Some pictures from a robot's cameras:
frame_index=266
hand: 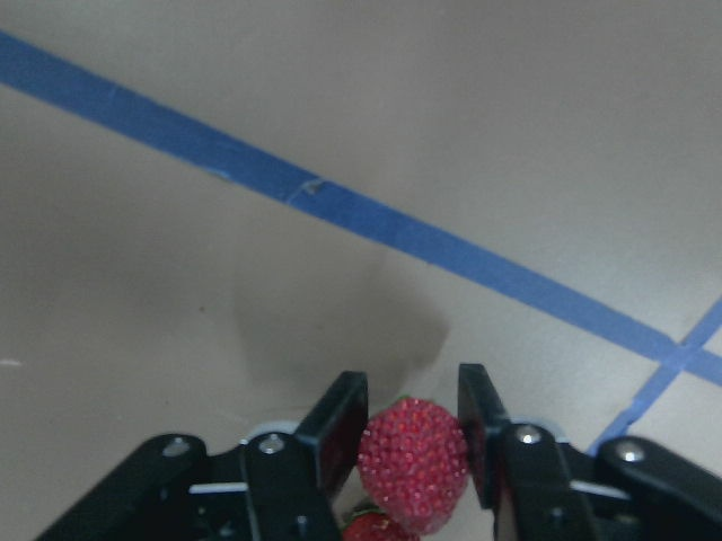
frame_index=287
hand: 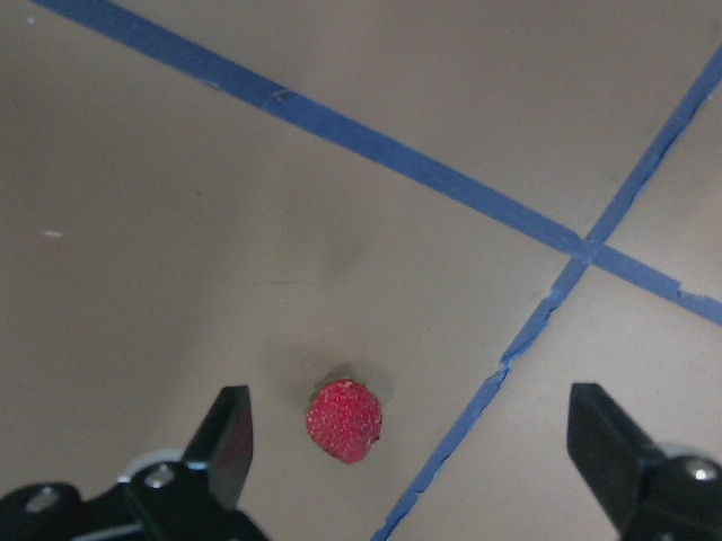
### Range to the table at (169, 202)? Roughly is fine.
From where the picture was taken, the table at (169, 202) is about 0.18 m away.

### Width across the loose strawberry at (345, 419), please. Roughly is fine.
For the loose strawberry at (345, 419), the width is 0.03 m.

